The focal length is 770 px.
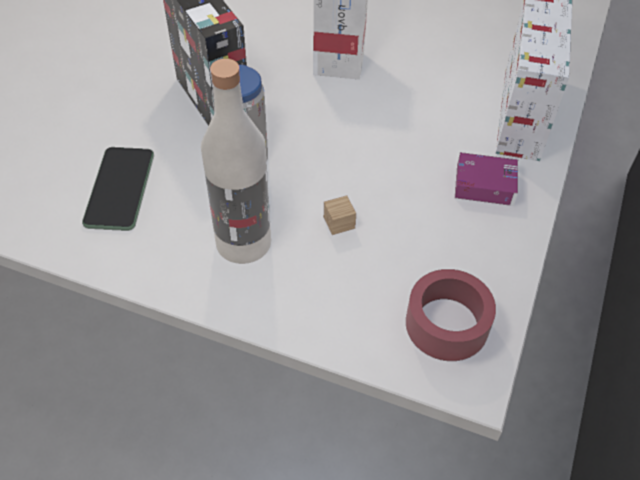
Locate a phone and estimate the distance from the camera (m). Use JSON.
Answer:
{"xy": [118, 189], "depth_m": 1.092}

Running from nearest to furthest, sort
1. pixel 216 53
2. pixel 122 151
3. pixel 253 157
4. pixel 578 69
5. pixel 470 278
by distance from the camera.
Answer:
1. pixel 253 157
2. pixel 470 278
3. pixel 216 53
4. pixel 122 151
5. pixel 578 69

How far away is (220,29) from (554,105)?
46.9 centimetres

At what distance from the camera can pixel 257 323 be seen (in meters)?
0.968

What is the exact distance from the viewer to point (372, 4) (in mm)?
1381

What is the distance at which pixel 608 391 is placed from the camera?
1.417 m

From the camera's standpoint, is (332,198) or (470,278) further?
(332,198)

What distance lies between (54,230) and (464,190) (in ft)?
1.883

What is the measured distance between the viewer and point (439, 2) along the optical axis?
1.387 meters

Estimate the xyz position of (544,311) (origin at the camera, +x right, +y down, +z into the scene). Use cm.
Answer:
(51.7, 16.5, 176.3)

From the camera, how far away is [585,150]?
81.93 inches

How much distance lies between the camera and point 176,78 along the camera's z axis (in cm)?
124.8

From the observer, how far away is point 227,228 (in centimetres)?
96.8

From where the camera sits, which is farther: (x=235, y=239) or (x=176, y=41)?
(x=176, y=41)

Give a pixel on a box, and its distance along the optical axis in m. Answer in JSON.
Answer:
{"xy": [535, 78], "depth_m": 1.032}

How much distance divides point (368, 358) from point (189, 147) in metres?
0.440

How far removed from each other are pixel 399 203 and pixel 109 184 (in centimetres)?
41.6

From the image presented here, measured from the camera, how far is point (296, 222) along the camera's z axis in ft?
3.509

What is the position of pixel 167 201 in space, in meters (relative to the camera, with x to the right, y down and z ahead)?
(-0.217, -0.055, 1.090)
